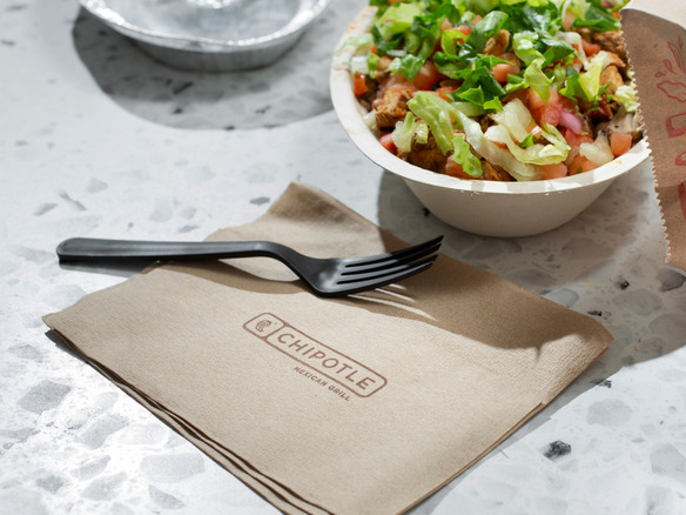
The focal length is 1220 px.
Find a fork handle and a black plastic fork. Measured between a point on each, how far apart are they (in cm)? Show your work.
Fork handle: at (154, 249), depth ≈ 57.3 cm
Black plastic fork: at (290, 258), depth ≈ 56.7 cm
Difference in the image plane ≈ 6.5 cm
Depth difference = 57.3 - 56.7 = 0.6 cm
Straight-line distance = √(difference in the image plane² + depth difference²) = √(6.5² + 0.6²) = 6.5 cm
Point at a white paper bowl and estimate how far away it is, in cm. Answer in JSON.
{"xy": [473, 193], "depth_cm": 54.3}
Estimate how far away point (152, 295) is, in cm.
55.5
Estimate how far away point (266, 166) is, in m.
0.659
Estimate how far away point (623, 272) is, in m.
0.582
